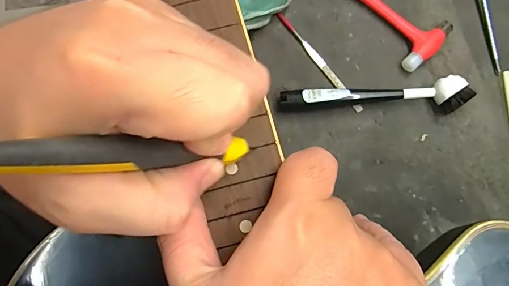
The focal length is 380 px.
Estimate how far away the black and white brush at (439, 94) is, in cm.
31.1
